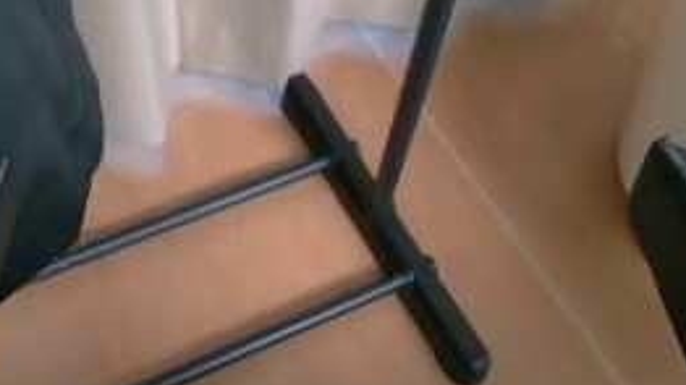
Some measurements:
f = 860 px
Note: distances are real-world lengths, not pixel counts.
- Please determine how far apart the spot at pixel (168, 27) and the spot at pixel (501, 310) are. No need to be exact.
- 46 cm
- From the camera, how far is the spot at pixel (252, 226)? No need to be exact.
- 94 cm
- At what distance from the camera does the spot at pixel (168, 27) appear? No need to be exact.
- 90 cm
- How distant is the spot at pixel (305, 234) from the spot at pixel (265, 35)? No need to be exact.
- 22 cm
- Can you tell if the spot at pixel (255, 161) is more than 50 cm away from the camera? Write 1 for yes and 0 for no.
- 1
- Range to the spot at pixel (501, 310)? No need to be exact.
- 91 cm
- Depth reading at the spot at pixel (464, 367)? No need to be exact.
- 85 cm
- Tell me the distance from the camera to the spot at pixel (265, 35). No need to be exact.
- 95 cm
